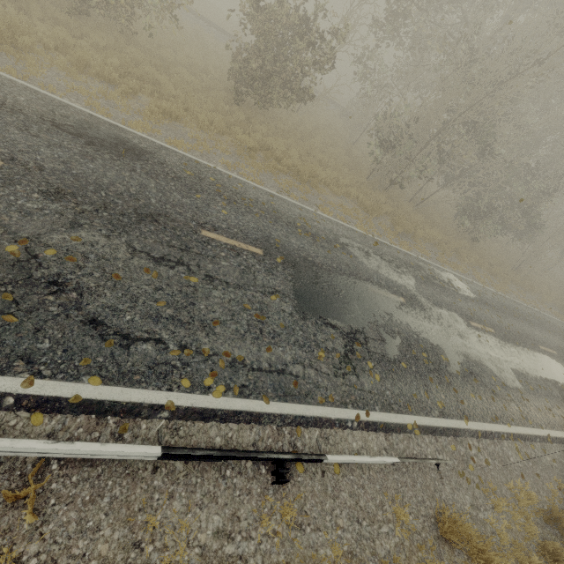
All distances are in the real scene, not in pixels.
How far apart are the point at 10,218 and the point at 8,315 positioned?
1746mm

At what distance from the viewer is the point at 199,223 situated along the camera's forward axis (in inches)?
254

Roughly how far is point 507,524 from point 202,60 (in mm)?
23225

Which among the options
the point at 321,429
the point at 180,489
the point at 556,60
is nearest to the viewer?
the point at 180,489

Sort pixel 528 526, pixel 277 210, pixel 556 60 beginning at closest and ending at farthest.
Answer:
pixel 528 526 → pixel 277 210 → pixel 556 60

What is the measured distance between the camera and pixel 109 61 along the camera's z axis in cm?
980

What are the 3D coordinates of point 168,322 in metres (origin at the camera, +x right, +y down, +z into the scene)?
(-1.82, 0.64, 4.53)

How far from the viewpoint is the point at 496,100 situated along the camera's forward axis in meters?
12.4

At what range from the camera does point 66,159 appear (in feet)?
18.8

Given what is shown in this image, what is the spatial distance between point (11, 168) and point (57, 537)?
5.55 metres

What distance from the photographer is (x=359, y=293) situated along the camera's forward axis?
7887 mm

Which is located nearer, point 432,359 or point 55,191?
point 55,191

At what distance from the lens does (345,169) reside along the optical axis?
639 inches

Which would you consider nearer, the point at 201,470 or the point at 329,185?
the point at 201,470

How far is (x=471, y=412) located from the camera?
6.99 metres

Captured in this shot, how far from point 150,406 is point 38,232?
10.7ft

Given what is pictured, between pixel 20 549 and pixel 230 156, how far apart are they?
10.5 meters

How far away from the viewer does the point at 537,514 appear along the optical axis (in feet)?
19.7

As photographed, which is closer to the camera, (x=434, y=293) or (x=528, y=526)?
(x=528, y=526)

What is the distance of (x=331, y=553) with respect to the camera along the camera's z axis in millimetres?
3746

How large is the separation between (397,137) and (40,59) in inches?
591

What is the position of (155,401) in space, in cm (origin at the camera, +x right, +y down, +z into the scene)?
(-169, 159, 376)

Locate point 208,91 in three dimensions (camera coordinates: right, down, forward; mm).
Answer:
(-3415, -8853, 13086)
